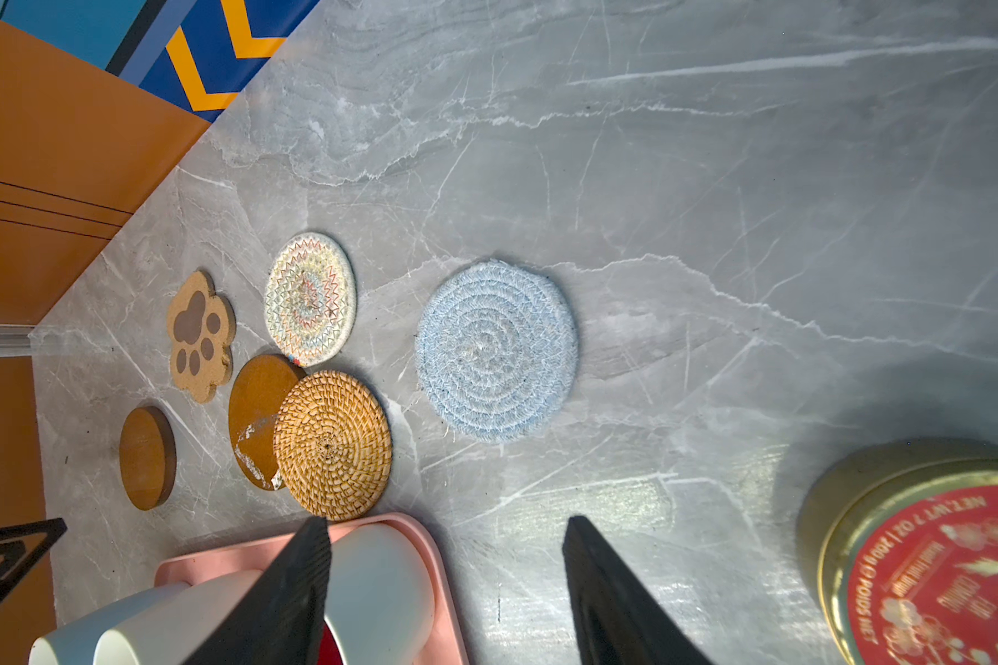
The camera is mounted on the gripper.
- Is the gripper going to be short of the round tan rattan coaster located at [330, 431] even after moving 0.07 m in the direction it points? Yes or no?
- Yes
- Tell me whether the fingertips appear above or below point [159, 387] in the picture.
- In the picture, the fingertips are below point [159, 387].
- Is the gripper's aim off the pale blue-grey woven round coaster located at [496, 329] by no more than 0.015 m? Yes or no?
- No
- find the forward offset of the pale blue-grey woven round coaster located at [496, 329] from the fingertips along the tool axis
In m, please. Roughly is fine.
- Roughly 0.14 m ahead of the tips.
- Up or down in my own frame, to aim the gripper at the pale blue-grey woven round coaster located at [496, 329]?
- You'd move down.
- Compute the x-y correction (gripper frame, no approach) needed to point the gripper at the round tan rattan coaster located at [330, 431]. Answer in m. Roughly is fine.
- It's 0.09 m to the left and 0.11 m down in the gripper's frame.
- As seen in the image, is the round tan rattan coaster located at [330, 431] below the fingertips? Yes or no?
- No.
